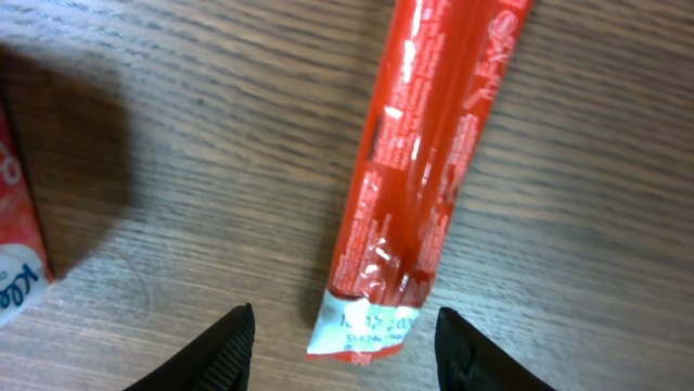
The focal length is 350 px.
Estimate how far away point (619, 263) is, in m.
0.109
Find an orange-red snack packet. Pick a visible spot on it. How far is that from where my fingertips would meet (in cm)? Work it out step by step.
Where the fingertips would meet: at (342, 324), depth ≈ 9.5 cm
Orange-red snack packet: at (453, 36), depth ≈ 7.3 cm
Ahead = object depth − fingertip depth = 7.3 − 9.5 = -2.2 cm
Right of the fingertips ≈ 2.3 cm
Down from the fingertips ≈ -6.8 cm
Total distance = √(ahead² + right² + down²) = √((-2.2)² + 2.3² + (-6.8)²) = 7.5 cm
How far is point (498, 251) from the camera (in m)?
0.107
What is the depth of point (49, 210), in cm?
10.2
